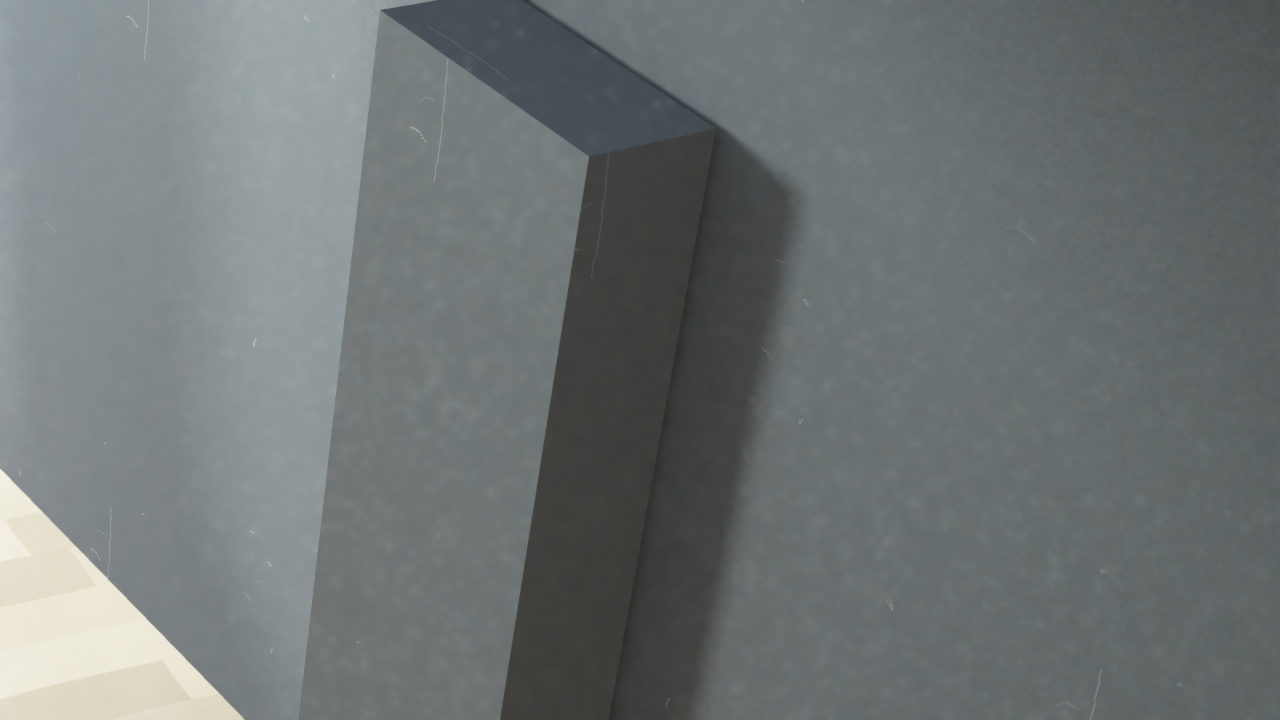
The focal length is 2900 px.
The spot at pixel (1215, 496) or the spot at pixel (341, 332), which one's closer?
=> The spot at pixel (1215, 496)
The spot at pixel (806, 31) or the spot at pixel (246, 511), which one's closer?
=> The spot at pixel (806, 31)
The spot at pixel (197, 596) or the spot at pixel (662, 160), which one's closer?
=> The spot at pixel (662, 160)
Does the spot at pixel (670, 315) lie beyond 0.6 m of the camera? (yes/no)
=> No
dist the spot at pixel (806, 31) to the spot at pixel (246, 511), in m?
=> 0.208 m
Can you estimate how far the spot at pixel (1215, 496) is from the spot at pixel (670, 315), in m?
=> 0.107 m
